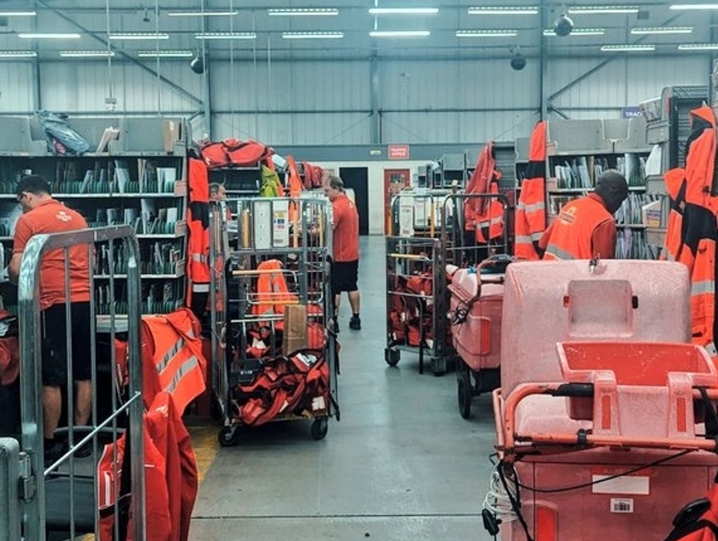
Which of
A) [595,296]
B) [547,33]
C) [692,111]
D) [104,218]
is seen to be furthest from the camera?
[547,33]

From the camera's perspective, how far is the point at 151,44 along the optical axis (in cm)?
2077

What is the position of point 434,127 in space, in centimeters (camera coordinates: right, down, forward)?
(204, -393, 2222)

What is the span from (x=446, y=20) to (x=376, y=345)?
1381 cm

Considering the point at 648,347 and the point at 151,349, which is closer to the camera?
the point at 648,347

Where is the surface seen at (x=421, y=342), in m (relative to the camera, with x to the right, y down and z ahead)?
(0.61, 0.70, 7.98)

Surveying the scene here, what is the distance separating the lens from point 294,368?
566 centimetres

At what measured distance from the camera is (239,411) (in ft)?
18.4

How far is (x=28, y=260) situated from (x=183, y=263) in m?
5.88

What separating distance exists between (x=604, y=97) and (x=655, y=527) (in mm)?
20991

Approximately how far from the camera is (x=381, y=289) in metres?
14.9

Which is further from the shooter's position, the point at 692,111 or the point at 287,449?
the point at 287,449

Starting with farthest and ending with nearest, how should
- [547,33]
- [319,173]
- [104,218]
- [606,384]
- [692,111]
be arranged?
[547,33]
[319,173]
[104,218]
[692,111]
[606,384]

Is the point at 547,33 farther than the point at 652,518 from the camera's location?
Yes

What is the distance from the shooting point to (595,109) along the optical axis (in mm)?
21950

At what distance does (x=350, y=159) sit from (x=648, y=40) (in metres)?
8.43

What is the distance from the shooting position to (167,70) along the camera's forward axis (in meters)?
21.6

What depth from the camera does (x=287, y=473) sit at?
5.13 meters

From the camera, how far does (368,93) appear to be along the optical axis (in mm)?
22008

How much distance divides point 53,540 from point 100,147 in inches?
183

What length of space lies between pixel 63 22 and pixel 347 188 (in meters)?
8.62

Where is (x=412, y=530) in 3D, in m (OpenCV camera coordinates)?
(0.27, 1.34, 4.25)

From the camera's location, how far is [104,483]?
8.76 ft
